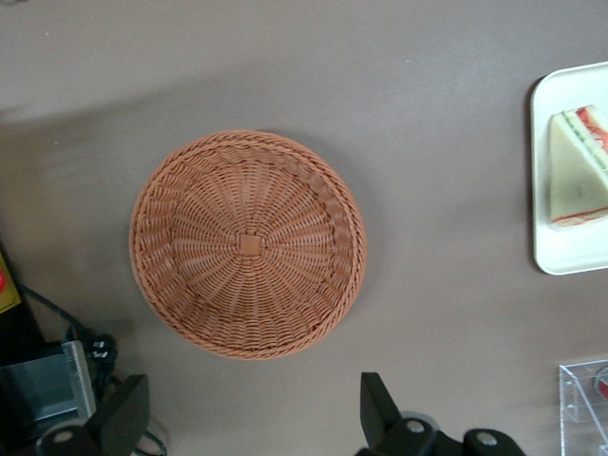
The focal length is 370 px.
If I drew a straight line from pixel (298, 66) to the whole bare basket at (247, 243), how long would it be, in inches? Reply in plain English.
Taking depth into account, pixel (298, 66) and the whole bare basket at (247, 243) are 9.3 inches apart.
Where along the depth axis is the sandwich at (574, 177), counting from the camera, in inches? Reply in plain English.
The sandwich at (574, 177) lies at roughly 17.5 inches from the camera.
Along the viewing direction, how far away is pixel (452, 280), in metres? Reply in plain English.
The range from the camera to pixel (452, 280) is 0.516 metres.
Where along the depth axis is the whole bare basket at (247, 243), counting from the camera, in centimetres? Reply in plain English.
Looking through the camera, the whole bare basket at (247, 243) is about 49.8 centimetres away.
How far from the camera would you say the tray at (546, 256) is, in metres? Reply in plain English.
Looking through the camera, the tray at (546, 256) is about 0.503 metres away.
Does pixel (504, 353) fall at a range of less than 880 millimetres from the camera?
yes
